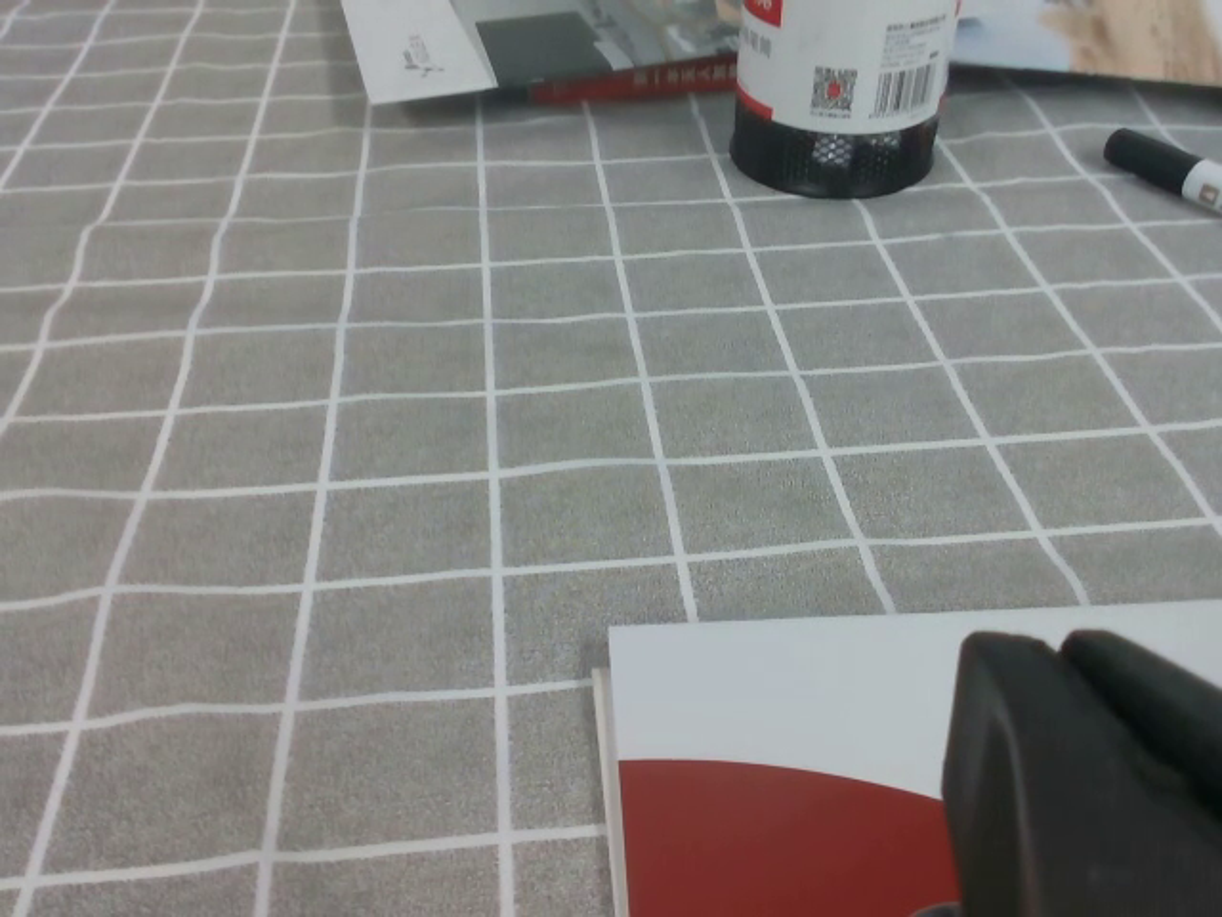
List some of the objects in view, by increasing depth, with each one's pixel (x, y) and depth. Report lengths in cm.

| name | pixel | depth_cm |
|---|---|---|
| white and red book | [793, 767] | 25.3 |
| black cylindrical container | [839, 98] | 43.3 |
| black marker | [1171, 169] | 45.2 |

